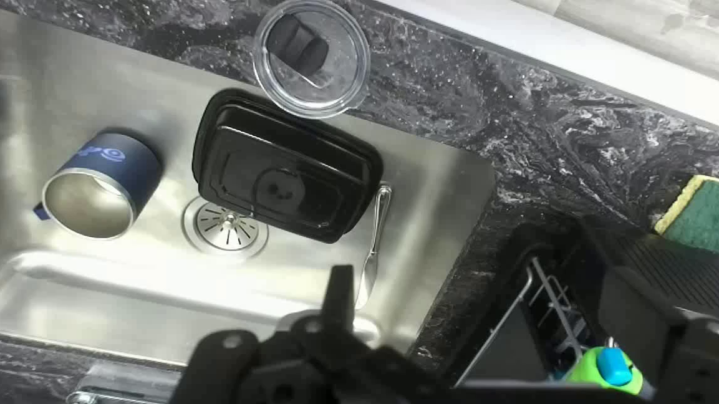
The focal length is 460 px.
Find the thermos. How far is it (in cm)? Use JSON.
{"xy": [112, 174], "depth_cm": 49.9}
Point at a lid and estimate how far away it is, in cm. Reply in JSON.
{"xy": [312, 59], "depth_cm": 36.3}
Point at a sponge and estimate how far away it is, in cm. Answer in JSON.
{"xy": [714, 216], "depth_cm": 48.0}
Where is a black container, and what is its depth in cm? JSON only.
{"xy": [284, 171], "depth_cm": 54.0}
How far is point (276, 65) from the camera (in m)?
0.367
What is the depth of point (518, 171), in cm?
43.5
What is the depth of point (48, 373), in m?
0.676
